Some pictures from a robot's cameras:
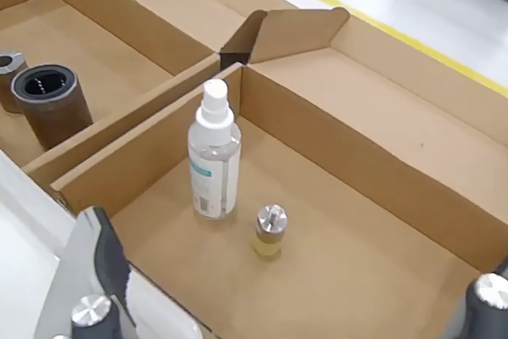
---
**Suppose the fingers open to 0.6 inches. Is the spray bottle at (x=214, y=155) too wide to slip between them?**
Yep.

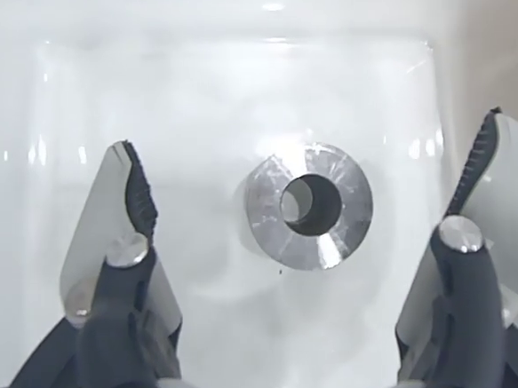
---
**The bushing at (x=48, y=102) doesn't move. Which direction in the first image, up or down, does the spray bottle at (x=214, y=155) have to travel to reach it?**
Up.

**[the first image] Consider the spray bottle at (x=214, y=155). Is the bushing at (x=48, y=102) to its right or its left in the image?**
Left.

